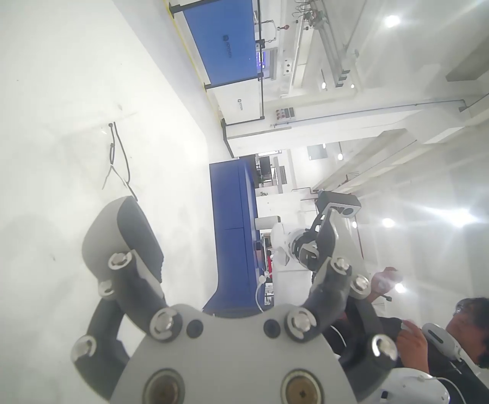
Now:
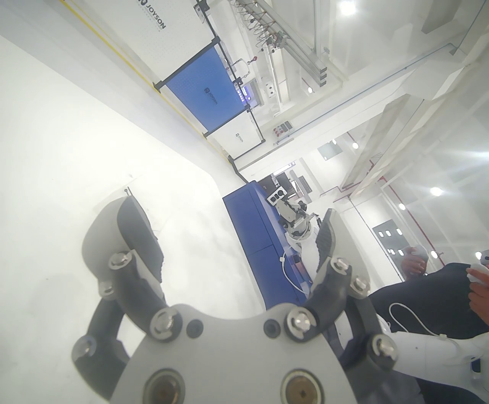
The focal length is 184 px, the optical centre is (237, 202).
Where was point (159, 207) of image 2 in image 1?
[145, 157]
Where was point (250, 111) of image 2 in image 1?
[260, 80]
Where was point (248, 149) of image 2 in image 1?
[244, 120]
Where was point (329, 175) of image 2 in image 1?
[306, 175]
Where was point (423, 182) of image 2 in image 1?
[381, 211]
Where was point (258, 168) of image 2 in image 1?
[247, 143]
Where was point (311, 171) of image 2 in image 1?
[292, 165]
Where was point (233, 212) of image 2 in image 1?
[215, 183]
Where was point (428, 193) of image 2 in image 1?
[380, 221]
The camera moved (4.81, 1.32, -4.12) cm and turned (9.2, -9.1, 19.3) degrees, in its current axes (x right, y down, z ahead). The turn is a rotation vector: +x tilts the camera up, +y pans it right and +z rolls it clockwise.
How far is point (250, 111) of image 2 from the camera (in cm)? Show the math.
Same point in image 1: (260, 80)
Lens distortion: small
With the camera's turn undone = (260, 80) rotated by (-9.2, 9.1, -19.3) degrees = (252, 112)
Shift in x = 252 - 250 = 2 px, too small to triangulate
Depth by eye ≈ 390.8 cm
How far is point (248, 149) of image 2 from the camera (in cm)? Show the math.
Same point in image 1: (244, 120)
Lens distortion: small
With the camera's turn undone = (244, 120) rotated by (-9.2, 9.1, -19.3) degrees = (250, 150)
Shift in x = 250 - 248 = 2 px, too small to triangulate
Depth by eye ≈ 495.1 cm
